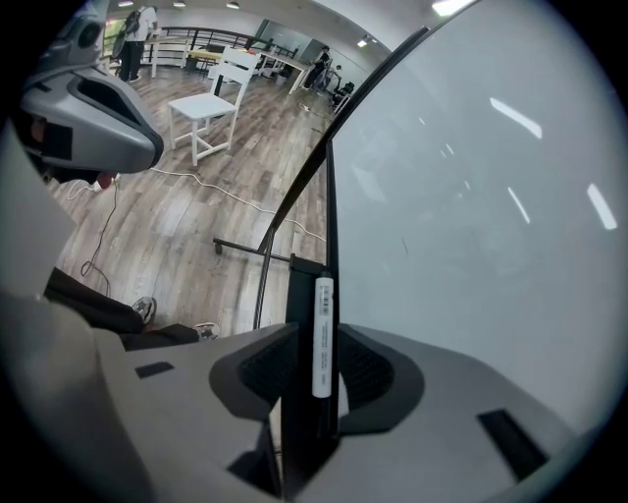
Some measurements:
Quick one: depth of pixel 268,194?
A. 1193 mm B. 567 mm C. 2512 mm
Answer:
A
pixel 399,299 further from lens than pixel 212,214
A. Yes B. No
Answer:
B
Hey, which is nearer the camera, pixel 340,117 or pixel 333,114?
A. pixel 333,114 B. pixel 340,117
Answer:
B
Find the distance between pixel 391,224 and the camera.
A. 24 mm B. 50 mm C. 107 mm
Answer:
C
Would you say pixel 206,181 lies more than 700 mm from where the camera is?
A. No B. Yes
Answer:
B
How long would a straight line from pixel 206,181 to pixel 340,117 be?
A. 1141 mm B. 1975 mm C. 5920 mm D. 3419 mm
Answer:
A
